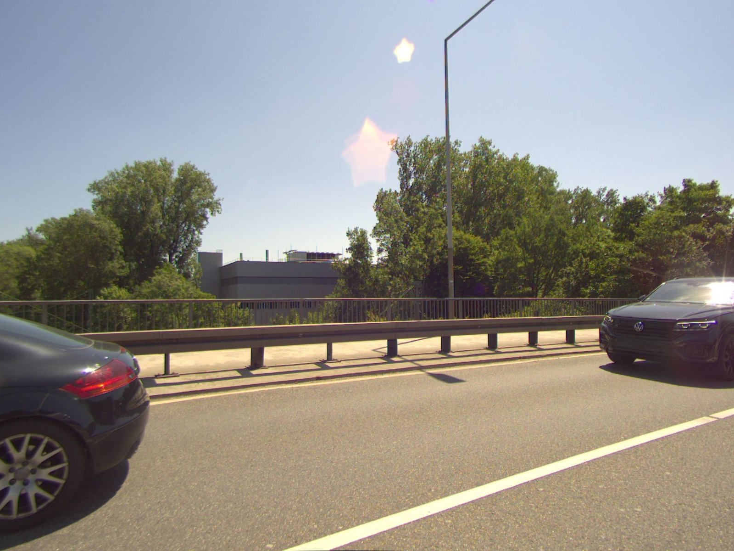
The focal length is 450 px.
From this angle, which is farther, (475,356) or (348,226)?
(348,226)

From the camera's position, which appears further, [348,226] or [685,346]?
[348,226]

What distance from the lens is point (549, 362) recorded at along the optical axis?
8.64 metres

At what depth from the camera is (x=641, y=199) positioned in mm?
32869

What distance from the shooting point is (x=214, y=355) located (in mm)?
8036

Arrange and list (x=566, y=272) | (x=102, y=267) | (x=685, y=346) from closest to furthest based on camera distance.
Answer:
(x=685, y=346)
(x=566, y=272)
(x=102, y=267)

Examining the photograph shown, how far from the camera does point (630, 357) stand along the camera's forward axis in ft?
29.8

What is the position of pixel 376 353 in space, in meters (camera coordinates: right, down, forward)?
(0.18, 1.41, 8.51)

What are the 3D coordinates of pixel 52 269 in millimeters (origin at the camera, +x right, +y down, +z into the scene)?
(-53109, -1026, 74525)

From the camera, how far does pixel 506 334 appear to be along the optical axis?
12.0 m

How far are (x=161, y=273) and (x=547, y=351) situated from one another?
169 ft

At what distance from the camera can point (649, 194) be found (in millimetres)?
32850

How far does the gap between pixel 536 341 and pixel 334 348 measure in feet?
15.9

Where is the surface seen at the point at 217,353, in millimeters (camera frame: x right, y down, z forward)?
(-2700, 1354, 8051)

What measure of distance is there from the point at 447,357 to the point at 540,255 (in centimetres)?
3893

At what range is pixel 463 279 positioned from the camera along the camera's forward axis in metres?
46.7

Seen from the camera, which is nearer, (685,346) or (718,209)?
(685,346)

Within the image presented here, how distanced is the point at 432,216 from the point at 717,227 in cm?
2395

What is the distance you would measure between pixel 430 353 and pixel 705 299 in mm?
5122

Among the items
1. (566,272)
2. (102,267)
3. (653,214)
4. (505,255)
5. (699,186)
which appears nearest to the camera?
(653,214)

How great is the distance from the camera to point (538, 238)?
142 feet

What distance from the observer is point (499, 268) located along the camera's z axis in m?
44.3

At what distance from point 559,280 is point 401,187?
124 ft
